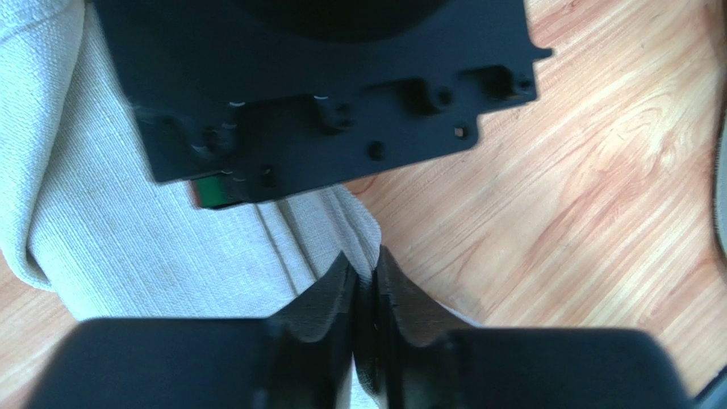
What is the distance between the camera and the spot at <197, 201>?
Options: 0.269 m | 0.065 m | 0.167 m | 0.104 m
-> 0.065 m
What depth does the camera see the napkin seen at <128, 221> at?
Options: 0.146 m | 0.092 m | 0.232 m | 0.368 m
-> 0.146 m
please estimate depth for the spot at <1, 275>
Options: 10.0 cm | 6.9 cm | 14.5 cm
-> 14.5 cm
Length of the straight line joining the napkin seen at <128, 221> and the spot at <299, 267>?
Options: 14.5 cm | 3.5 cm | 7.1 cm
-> 7.1 cm
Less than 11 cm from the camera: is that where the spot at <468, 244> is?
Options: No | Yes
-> No
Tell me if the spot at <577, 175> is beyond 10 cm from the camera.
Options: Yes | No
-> Yes
